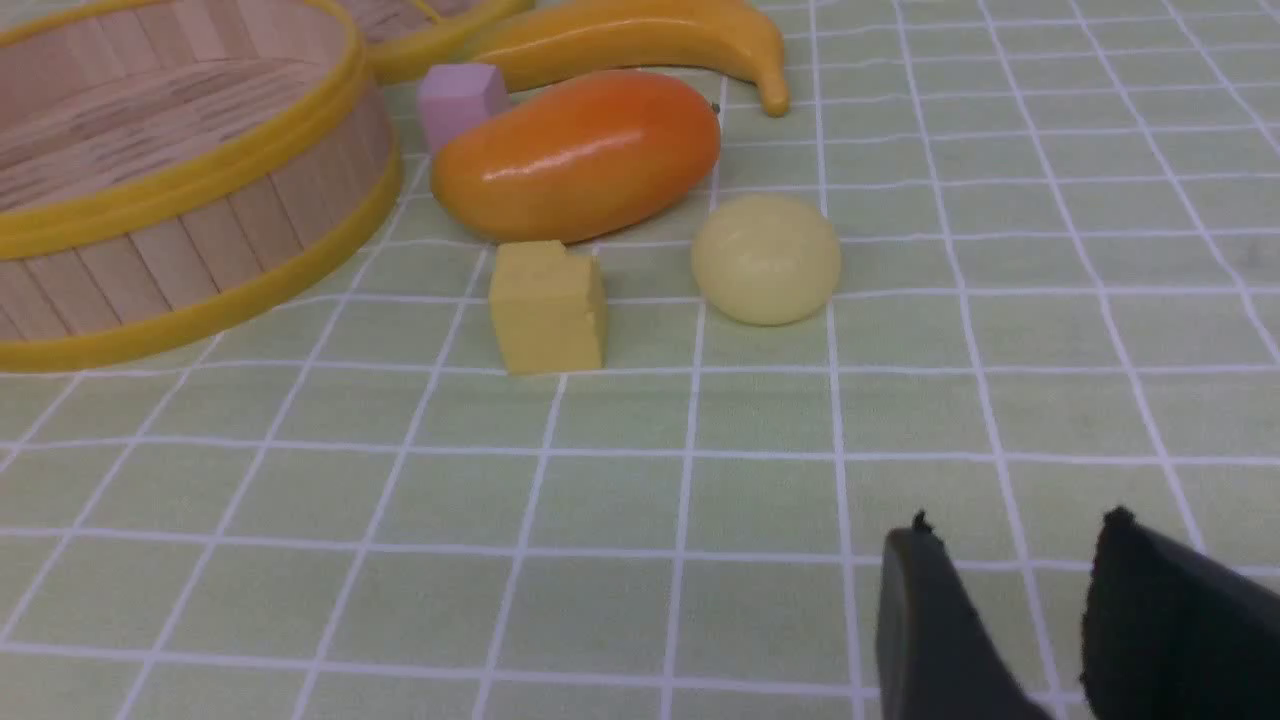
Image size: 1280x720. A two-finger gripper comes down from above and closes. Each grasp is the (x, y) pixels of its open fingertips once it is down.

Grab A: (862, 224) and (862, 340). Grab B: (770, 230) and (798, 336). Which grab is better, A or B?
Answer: B

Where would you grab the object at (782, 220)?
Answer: [[685, 319], [862, 270]]

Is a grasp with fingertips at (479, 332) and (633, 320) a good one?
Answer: Yes

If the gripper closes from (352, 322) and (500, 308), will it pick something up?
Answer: No

